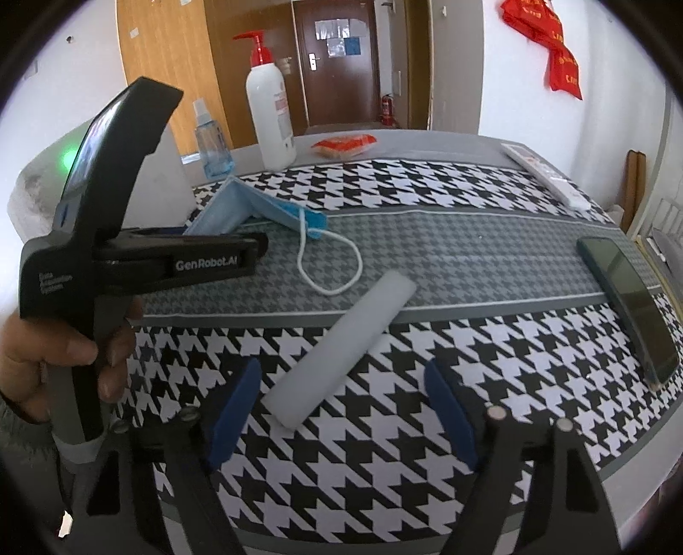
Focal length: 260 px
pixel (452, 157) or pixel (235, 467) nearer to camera pixel (235, 467)
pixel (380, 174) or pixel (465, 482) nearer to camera pixel (465, 482)
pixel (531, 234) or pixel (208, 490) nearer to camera pixel (208, 490)
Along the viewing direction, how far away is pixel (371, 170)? 286 mm
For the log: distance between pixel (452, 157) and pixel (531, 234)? 180 mm
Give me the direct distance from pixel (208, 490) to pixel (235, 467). 73 mm
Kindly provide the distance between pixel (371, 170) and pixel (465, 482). 305 mm
